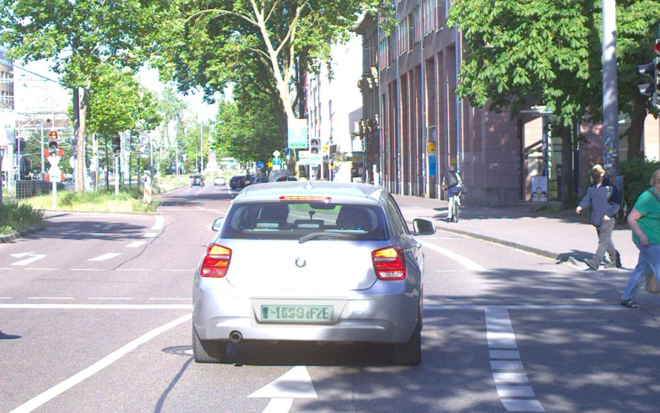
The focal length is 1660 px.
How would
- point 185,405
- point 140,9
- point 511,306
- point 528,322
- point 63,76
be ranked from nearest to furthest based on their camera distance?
point 185,405
point 528,322
point 511,306
point 140,9
point 63,76

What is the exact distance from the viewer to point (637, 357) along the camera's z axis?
44.7 ft

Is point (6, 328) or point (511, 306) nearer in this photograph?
point (6, 328)

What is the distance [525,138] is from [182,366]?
176 ft

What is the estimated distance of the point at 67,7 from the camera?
68.1m

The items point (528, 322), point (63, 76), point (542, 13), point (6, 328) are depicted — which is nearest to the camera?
point (6, 328)

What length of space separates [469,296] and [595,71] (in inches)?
946

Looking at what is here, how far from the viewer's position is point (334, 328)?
12.1 meters

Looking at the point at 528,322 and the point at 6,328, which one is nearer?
the point at 6,328

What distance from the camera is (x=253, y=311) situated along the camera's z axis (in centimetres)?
1215

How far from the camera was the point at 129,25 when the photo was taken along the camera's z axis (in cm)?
6816

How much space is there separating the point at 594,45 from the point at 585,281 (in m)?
20.8

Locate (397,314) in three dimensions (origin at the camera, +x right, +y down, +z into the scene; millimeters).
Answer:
(499, 788, 12135)

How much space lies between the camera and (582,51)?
43135 mm

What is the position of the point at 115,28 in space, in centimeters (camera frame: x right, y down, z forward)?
(-873, -719, 6760)

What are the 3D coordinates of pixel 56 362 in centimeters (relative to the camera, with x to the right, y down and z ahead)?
(-217, 123, 1317)

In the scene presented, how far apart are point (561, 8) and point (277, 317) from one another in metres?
32.0

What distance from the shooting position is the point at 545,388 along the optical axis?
39.0 feet

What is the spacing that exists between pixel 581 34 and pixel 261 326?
106 ft

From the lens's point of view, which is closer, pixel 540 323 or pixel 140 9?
pixel 540 323

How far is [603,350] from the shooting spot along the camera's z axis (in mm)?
14225

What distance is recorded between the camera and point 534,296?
20454 mm

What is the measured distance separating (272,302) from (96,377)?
56.7 inches
